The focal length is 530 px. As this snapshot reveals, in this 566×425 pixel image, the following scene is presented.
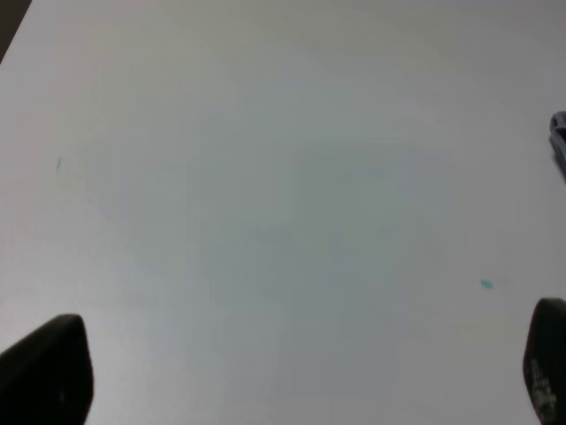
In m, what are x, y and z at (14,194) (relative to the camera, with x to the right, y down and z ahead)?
(-0.190, -0.015, 0.378)

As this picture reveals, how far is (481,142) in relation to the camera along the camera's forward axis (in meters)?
0.455

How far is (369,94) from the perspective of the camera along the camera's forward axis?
47.2 centimetres

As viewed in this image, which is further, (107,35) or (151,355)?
(107,35)

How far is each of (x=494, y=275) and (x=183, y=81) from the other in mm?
290

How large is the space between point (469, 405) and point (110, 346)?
221 millimetres

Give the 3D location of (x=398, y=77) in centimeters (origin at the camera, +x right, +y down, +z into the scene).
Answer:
(10.1, -12.5, 48.9)

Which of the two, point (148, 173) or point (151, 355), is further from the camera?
point (148, 173)

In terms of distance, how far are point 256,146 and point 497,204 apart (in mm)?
194

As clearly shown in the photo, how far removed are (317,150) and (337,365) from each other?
0.173m

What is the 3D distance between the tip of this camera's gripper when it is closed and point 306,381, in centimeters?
21.7

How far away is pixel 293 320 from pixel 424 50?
30.6cm

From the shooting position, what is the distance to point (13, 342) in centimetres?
32.3

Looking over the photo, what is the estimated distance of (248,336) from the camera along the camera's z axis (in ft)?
1.119

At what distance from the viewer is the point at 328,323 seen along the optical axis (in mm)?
352

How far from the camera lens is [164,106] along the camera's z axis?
0.434 meters

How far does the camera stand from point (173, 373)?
1.058 ft

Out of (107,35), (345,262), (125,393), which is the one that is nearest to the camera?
(125,393)

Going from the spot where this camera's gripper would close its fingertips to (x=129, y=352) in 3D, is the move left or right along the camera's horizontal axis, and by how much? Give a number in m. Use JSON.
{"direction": "left", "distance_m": 0.099}

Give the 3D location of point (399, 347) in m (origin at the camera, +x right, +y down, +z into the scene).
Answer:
(0.073, 0.085, 0.349)

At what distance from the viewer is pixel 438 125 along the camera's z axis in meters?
0.460

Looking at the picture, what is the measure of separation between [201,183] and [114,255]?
8.2cm

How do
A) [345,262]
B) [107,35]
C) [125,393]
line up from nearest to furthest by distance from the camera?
[125,393], [345,262], [107,35]

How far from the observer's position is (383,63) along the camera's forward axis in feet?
1.632

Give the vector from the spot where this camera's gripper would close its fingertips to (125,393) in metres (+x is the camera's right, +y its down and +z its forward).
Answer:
(-0.097, 0.073, 0.189)

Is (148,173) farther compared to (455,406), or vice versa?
(148,173)

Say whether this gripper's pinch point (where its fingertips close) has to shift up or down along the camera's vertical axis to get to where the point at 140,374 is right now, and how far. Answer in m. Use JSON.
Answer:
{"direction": "down", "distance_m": 0.064}
